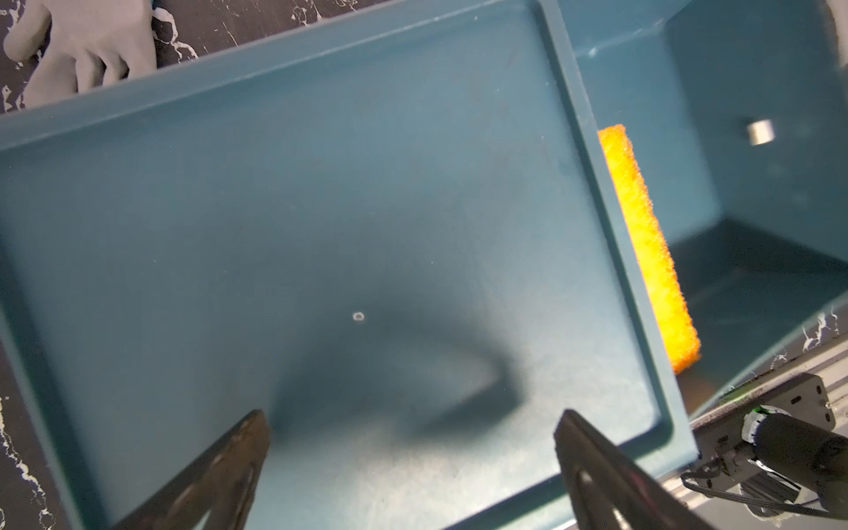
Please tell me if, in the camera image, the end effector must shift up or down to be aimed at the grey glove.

up

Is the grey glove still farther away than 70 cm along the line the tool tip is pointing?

no

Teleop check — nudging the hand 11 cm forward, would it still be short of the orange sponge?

no

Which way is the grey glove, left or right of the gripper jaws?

left

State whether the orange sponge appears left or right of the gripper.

right

